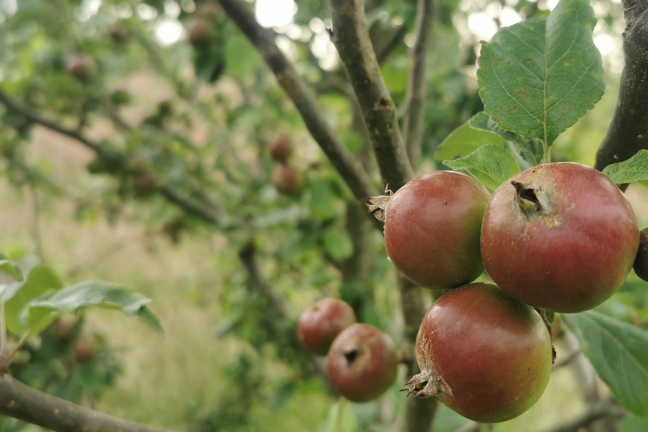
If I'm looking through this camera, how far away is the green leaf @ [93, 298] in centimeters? about 35 centimeters
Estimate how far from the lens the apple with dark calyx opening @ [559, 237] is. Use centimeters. about 23 centimeters
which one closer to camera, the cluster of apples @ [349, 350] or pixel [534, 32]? pixel [534, 32]
